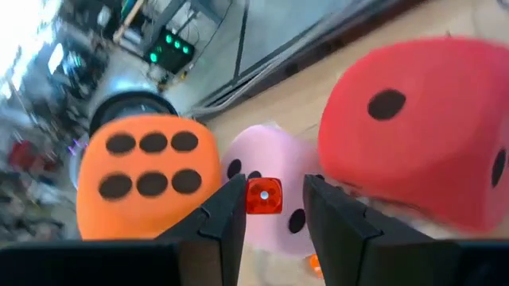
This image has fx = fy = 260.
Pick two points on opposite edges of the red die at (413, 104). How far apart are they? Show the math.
Actual size ≈ 8.0 cm
Edge pixels: (413, 40), (413, 206)
Size in the image = 206 - 40 = 166 px
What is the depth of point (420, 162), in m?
0.109
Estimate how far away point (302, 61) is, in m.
0.302
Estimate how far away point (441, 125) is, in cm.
10.6
